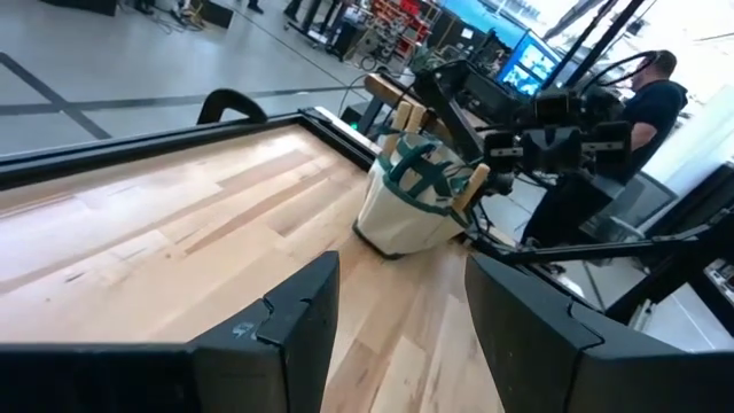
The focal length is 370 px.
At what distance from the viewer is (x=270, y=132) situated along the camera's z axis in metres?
0.667

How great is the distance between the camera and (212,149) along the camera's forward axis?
528mm

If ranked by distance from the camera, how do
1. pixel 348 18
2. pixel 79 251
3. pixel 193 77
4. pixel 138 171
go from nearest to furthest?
1. pixel 79 251
2. pixel 138 171
3. pixel 193 77
4. pixel 348 18

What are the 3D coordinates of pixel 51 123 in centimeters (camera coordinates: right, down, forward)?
(-141.0, -38.3, 162.8)

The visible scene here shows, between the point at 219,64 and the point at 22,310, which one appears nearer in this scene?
the point at 22,310

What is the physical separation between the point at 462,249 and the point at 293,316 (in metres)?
0.671

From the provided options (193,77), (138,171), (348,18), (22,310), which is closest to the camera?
(22,310)

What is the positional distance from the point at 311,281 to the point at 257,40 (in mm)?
5042

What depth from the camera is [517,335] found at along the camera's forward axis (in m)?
0.076

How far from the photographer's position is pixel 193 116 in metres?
2.338

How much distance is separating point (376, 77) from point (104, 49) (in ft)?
6.389

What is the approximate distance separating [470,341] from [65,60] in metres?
2.654

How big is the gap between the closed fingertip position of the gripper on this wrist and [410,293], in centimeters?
40.6

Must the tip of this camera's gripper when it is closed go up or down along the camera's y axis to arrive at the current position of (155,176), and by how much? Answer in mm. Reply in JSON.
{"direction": "up", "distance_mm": 57}

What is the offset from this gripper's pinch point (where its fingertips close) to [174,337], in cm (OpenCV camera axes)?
(-16.1, 8.0, 17.7)

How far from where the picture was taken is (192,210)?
40.8cm

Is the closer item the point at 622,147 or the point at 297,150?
the point at 622,147

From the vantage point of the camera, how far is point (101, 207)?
0.347 meters

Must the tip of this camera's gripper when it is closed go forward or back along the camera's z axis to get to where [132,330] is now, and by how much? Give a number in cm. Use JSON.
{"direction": "forward", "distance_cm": 16.4}

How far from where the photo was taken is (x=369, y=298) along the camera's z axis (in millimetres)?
449

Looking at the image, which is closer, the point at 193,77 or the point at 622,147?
the point at 622,147

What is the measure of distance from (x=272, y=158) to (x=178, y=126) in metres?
1.858

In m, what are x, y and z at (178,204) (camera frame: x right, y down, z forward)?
(-0.208, -0.005, 0.403)

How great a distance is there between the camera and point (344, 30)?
5219 millimetres

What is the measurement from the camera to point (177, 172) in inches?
17.50

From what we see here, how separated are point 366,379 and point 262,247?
181 millimetres

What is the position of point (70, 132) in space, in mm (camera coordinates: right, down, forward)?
(-1339, -346, 1647)
